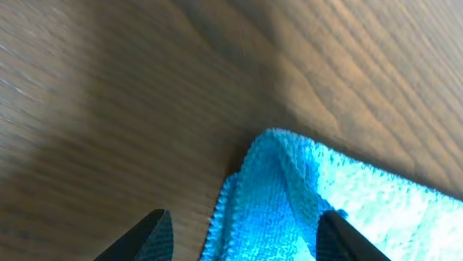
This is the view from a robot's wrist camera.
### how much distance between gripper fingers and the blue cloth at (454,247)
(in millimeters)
193 mm.

